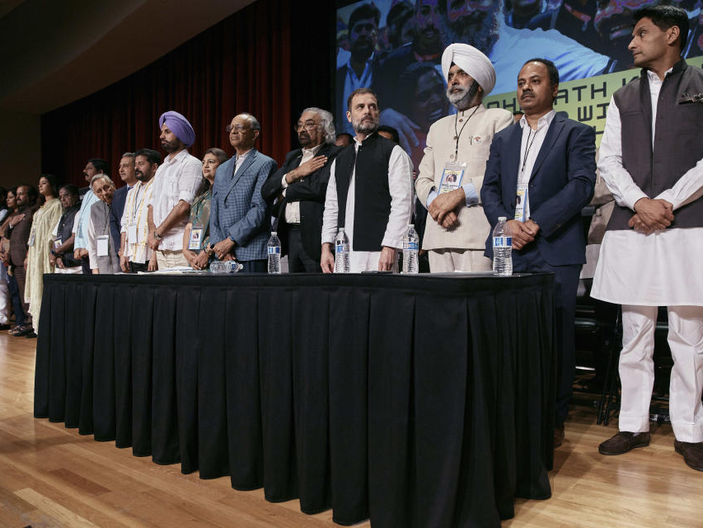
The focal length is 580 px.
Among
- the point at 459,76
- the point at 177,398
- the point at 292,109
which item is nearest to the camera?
the point at 177,398

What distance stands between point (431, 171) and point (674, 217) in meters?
1.03

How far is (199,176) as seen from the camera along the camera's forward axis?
3.72m

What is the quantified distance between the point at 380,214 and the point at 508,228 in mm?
734

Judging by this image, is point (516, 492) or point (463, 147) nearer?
point (516, 492)

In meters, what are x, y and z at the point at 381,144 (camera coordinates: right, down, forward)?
(0.15, -0.58, 2.84)

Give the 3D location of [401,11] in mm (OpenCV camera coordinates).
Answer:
(430, -2158, 4957)

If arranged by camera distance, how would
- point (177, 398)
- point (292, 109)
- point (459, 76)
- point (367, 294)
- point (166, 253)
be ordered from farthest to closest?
point (292, 109) > point (166, 253) > point (459, 76) > point (177, 398) > point (367, 294)

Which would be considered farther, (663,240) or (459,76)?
(459,76)

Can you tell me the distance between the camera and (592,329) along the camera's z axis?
2825 mm

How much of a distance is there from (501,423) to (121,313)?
5.04 feet

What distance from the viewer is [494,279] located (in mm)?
1483

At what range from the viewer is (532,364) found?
168 cm

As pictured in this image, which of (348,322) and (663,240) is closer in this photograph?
(348,322)

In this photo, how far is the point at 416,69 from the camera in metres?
4.84

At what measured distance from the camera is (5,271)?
6937 mm

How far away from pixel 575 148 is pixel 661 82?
1.23ft

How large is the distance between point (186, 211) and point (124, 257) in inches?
34.0

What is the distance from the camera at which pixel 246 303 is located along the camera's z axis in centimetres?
182

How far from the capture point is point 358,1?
5.33m

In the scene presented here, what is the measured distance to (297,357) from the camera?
168 centimetres

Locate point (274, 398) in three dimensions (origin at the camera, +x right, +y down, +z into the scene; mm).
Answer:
(-226, 398, 1714)

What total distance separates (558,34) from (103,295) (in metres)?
3.50
